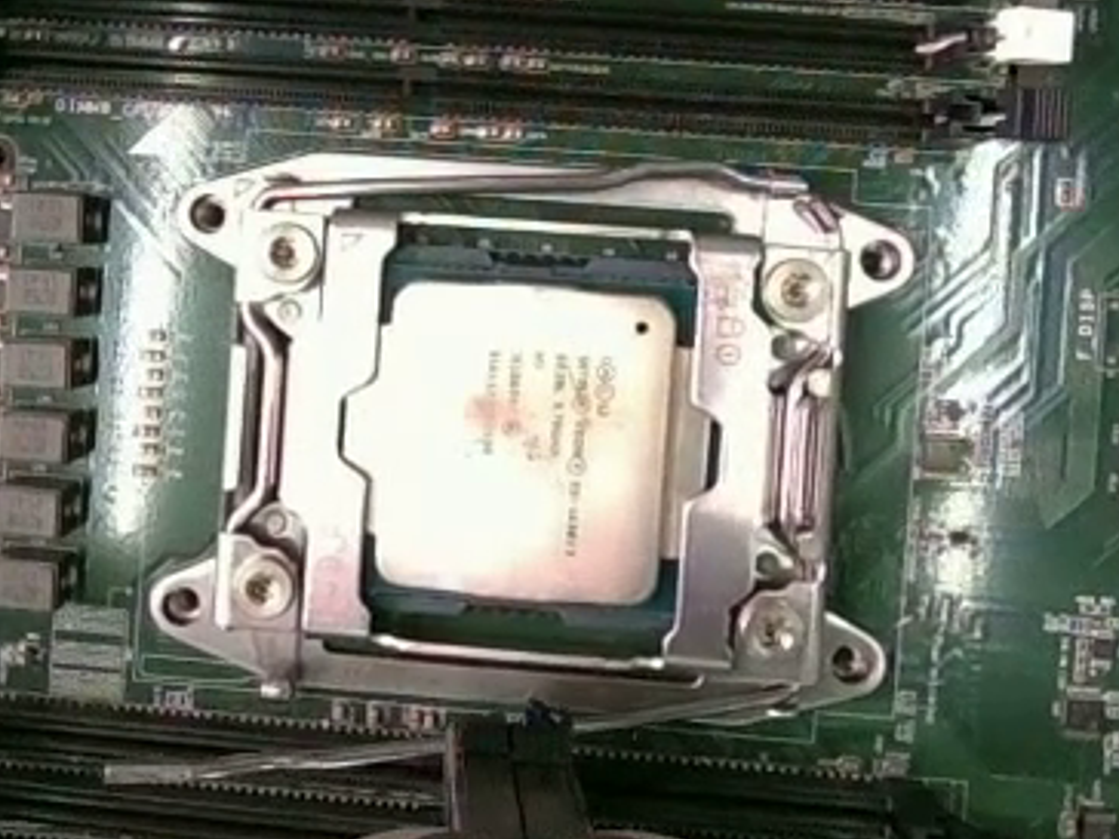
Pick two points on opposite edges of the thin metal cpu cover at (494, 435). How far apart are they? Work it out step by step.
Physical span ≈ 8.3 cm
Opposite edges: (228, 418), (835, 459)
Span in the image = √((835 − 228)² + (459 − 418)²) = 608 px
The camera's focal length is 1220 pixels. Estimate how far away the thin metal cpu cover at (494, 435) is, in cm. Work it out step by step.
Distance = focal length × physical span / span in the image = 1220 × 8.3 / 608 = 16.7 cm
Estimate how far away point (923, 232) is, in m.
0.168
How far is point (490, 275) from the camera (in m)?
0.166
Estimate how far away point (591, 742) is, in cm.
16.9
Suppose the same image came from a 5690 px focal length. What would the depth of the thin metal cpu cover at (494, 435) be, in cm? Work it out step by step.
Distance = focal length × physical span / span in the image = 5690 × 8.3 / 608 = 77.7 cm
